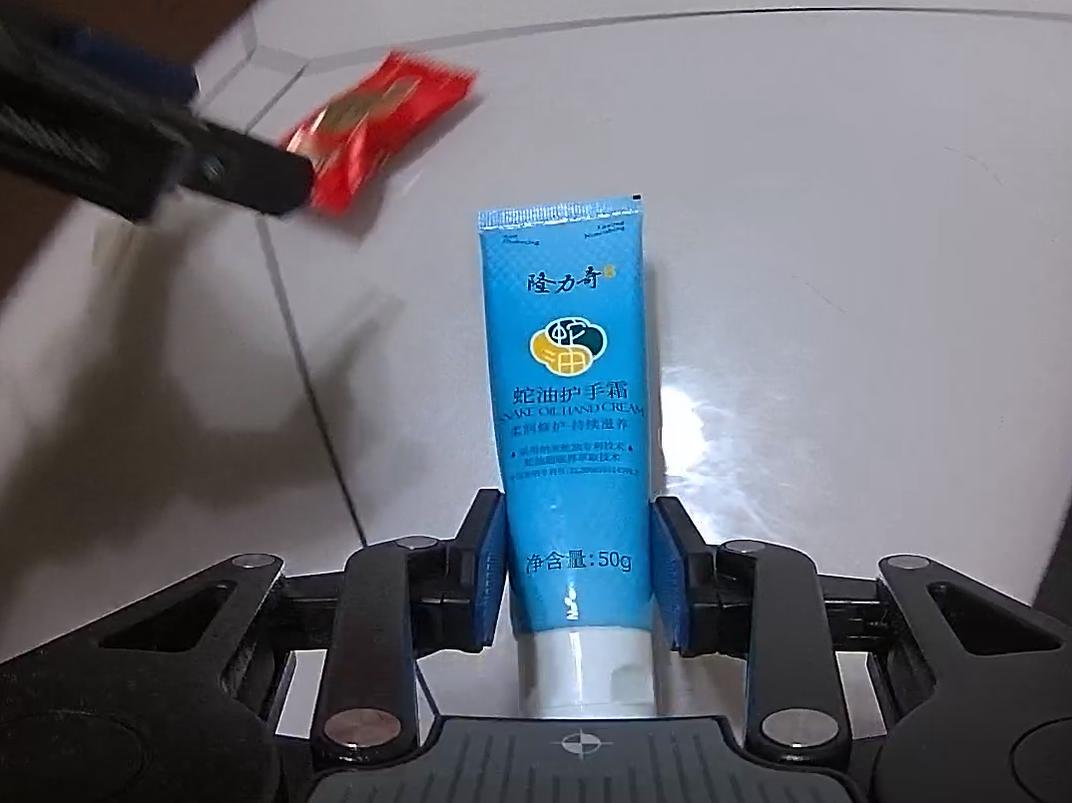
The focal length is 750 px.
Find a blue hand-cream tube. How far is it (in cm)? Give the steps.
Pixel: (562, 271)
Edge pixels: (499, 461), (648, 457)
Apparent size = sqrt((648 - 499)**2 + (461 - 457)**2) = 149 px
Actual size ~ 2.8 cm
Depth = focal length * actual size / apparent size = 750 * 2.8 / 149 = 14.1 cm
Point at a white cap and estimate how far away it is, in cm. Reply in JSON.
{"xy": [579, 672], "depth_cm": 12.6}
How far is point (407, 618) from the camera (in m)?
0.080
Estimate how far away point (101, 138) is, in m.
0.133
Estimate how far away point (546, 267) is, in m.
0.139
